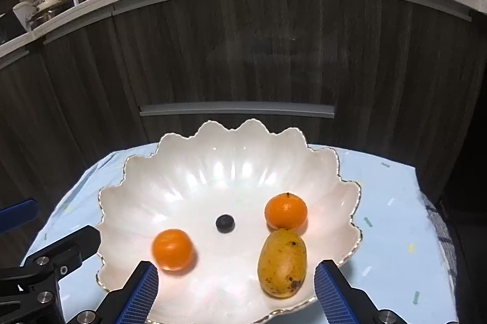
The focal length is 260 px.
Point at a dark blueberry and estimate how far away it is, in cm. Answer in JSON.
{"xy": [226, 222], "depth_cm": 29.7}
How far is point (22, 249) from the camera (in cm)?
69.8
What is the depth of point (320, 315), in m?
0.220
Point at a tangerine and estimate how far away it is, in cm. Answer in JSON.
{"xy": [285, 210], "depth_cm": 26.9}
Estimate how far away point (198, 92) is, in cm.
68.3
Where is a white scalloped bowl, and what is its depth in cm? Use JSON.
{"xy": [209, 174], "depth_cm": 36.1}
